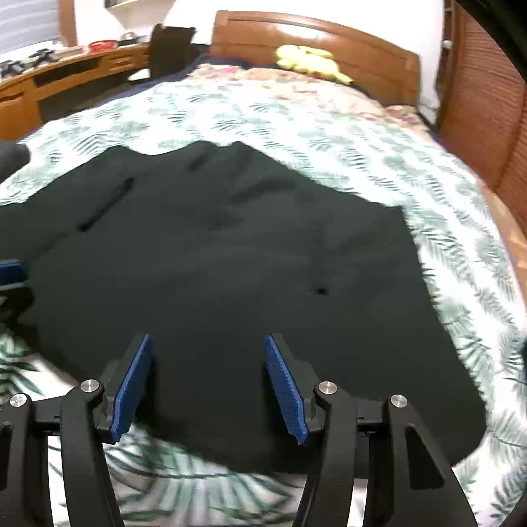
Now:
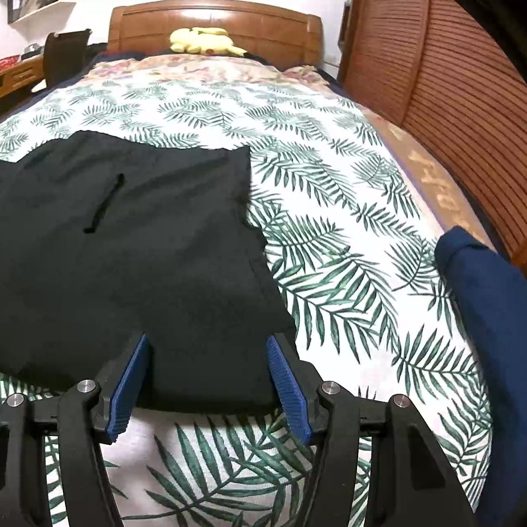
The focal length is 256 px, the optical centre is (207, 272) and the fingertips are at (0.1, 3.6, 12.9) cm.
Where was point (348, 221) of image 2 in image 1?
[472, 301]
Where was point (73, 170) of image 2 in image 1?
[248, 190]
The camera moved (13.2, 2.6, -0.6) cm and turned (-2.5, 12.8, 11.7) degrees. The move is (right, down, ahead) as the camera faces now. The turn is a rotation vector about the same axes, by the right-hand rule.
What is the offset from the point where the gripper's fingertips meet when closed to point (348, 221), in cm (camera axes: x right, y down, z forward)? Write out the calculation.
Same point in image 1: (472, 301)
Lens distortion: too large to triangulate
Depth by eye ≈ 27.6 cm
Right of the camera ≈ 17.4 cm
Down from the camera ≈ -6.3 cm
Offset = (right, down, depth) - fingertips = (17.4, -6.3, 27.6) - (0.1, 3.6, 12.9) = (17.3, -9.9, 14.7) cm
Between the fingers? no
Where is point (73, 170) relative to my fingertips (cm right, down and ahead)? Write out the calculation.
Same point in image 1: (248, 190)
Lens distortion: too large to triangulate
Depth by eye ≈ 26.1 cm
Right of the camera ≈ -16.2 cm
Down from the camera ≈ -12.4 cm
Offset = (right, down, depth) - fingertips = (-16.2, -12.4, 26.1) - (0.1, 3.6, 12.9) = (-16.3, -16.0, 13.2) cm
Between the fingers? no
